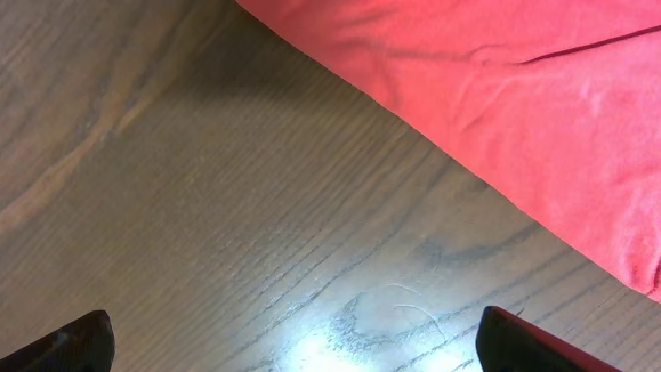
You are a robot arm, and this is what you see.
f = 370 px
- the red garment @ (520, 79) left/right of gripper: Right.
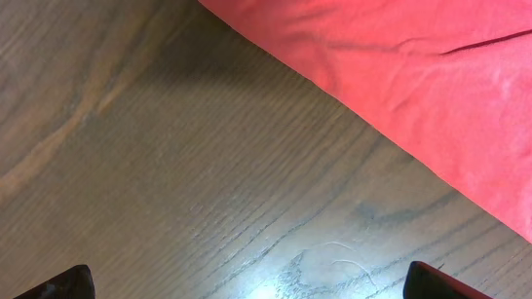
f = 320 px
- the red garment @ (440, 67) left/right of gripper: Right.
